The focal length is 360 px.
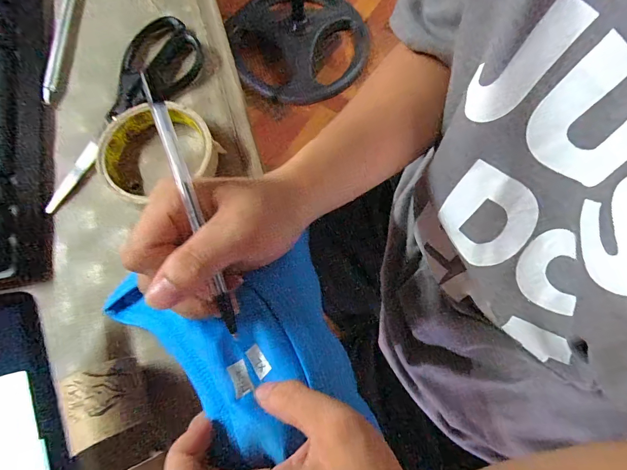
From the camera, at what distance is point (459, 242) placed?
297 mm

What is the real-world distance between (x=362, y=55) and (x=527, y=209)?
127.6 centimetres

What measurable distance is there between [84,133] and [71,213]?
73 mm

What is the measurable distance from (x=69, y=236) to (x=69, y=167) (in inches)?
2.25

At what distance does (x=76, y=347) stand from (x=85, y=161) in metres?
0.14

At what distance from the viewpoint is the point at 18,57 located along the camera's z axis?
0.977 feet

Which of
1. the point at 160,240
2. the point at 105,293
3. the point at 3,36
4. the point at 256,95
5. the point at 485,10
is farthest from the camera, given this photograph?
the point at 256,95

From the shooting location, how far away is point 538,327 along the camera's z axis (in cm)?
31.1

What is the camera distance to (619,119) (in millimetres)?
199

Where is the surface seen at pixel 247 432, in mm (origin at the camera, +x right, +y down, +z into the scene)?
(-36, 107, 193)

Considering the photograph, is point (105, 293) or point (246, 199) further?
point (105, 293)

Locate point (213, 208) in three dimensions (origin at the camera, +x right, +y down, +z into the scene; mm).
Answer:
(-51, -13, 184)

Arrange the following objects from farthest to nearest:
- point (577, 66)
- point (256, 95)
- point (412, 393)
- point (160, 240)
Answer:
point (256, 95), point (412, 393), point (577, 66), point (160, 240)

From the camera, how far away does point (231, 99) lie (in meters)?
0.31

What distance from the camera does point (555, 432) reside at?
1.117ft

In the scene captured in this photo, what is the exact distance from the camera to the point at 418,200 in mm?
370

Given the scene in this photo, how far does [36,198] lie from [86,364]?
132 millimetres

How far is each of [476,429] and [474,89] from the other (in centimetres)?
32.6

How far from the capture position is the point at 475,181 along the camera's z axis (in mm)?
264

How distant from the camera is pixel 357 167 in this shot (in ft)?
0.85

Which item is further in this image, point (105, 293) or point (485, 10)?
point (105, 293)

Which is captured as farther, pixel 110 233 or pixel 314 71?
pixel 314 71

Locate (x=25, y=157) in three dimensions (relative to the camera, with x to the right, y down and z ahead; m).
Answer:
(-0.223, -0.060, 0.276)
